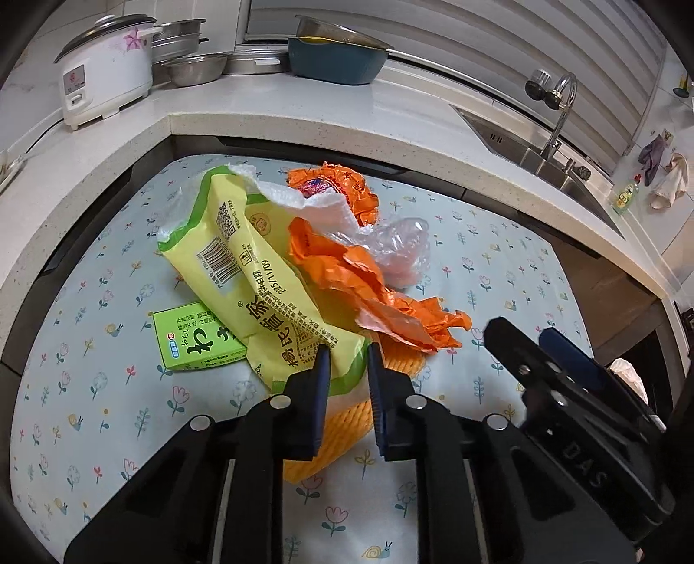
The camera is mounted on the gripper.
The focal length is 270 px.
What's the depth of the point at column 349, row 418 in this frame?

154 millimeters.

need distance the point at column 416, row 64 to the point at column 459, row 274

811 millimeters.

From the camera, how far is the point at column 459, row 274?

278 millimeters.

Relative to the camera, is the point at column 262, row 90 nearer than the point at column 348, row 315? (yes/no)

No.

Which has the larger depth value, the point at column 416, row 64 or the point at column 453, row 220?

The point at column 416, row 64.

